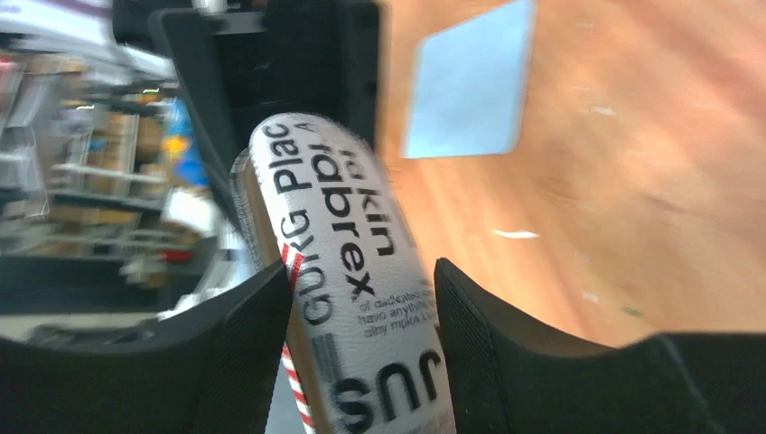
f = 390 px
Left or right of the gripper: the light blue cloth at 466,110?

Easy: right.

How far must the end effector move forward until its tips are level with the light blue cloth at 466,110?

The light blue cloth at 466,110 is 0.228m ahead.

